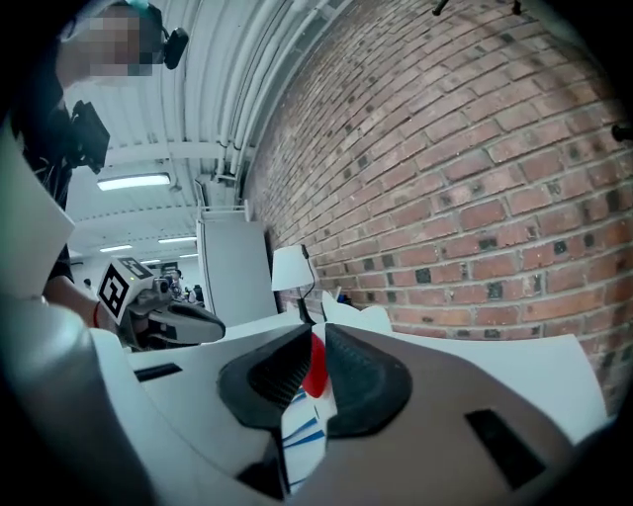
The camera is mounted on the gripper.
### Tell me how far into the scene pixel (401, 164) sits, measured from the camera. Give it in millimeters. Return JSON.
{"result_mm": 369}

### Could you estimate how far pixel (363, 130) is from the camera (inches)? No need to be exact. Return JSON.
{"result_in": 18}

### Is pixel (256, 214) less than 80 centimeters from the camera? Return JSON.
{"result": false}

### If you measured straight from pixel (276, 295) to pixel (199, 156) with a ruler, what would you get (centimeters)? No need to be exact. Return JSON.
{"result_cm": 211}

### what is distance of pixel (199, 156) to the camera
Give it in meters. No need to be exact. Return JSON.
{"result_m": 1.51}

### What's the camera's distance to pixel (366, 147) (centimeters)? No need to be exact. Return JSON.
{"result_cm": 45}

